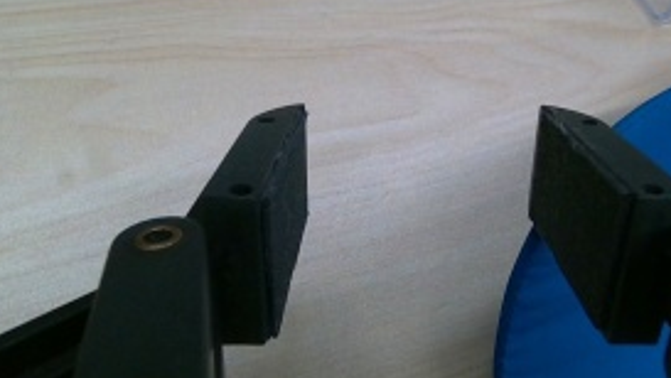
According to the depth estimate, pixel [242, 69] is 16.0 centimetres from the camera.
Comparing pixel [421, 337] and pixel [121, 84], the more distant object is pixel [121, 84].
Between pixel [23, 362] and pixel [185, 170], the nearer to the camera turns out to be pixel [23, 362].
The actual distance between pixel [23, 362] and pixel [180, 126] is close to 8.9 centimetres.
